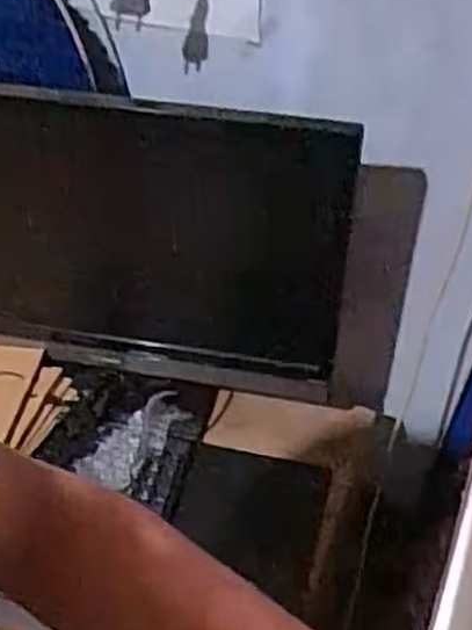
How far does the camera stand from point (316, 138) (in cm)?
76.4

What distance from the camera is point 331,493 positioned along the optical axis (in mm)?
1007

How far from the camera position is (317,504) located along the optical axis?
1013 millimetres

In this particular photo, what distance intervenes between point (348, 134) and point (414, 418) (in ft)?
1.536

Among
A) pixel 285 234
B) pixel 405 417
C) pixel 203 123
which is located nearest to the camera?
pixel 203 123

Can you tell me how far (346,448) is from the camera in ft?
3.343

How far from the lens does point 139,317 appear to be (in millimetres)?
955

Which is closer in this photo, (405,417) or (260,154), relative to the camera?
(260,154)

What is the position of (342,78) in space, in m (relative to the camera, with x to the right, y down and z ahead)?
(0.108, -0.237, 0.908)

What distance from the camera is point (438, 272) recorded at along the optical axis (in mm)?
1019

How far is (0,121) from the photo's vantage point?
2.653ft

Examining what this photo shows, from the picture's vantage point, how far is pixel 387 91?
92.0 cm

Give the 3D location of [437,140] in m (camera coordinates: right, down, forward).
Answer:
(0.214, -0.182, 0.945)

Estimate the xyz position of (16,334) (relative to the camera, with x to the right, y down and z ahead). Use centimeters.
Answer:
(-25.7, 2.4, 99.6)

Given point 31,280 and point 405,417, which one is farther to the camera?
point 405,417

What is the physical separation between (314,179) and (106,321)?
0.998 ft

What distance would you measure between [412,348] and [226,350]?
0.259 m

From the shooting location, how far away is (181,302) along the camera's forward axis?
93.2cm

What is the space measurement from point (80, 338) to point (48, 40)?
0.333 metres

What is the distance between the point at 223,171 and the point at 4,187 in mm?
230

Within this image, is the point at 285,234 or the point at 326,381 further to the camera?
the point at 326,381

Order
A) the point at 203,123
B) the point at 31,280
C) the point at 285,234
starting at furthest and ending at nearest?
1. the point at 31,280
2. the point at 285,234
3. the point at 203,123

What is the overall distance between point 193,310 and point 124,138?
0.709ft
